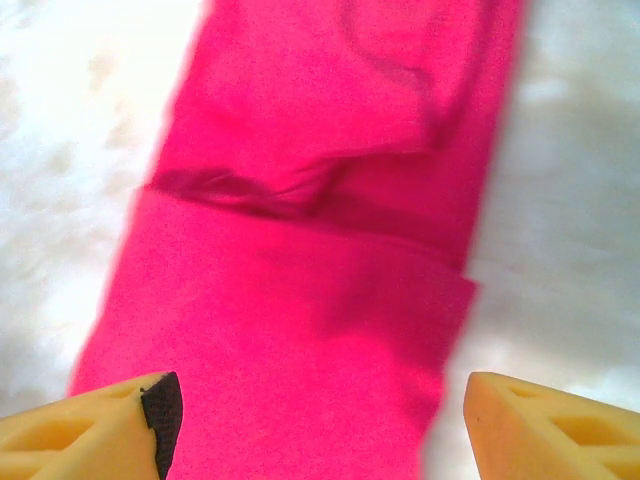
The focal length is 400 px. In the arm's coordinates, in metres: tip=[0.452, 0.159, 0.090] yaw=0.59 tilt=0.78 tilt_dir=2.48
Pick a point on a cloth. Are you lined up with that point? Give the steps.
Cloth: at (290, 270)
Spot straight below the gripper: (373, 377)
Gap right in the image: about -0.031 m
Gap up in the image: about 0.044 m
Image right, in the arm's axes = (cos(yaw), sin(yaw)) = (cos(0.59), sin(0.59)) = (0.831, 0.556)
Image up, in the arm's axes = (-sin(yaw), cos(yaw)) = (-0.556, 0.831)
Move = gap right * image right + gap up * image up = -0.031 * (0.831, 0.556) + 0.044 * (-0.556, 0.831) = (-0.050, 0.019) m
Target = tip + move = (0.452, 0.159) + (-0.050, 0.019) = (0.402, 0.178) m
Distance to move = sqrt((-0.050)^2 + 0.019^2) = 0.053 m
Lined up (within 0.02 m)? 0.053 >= 0.02, so no
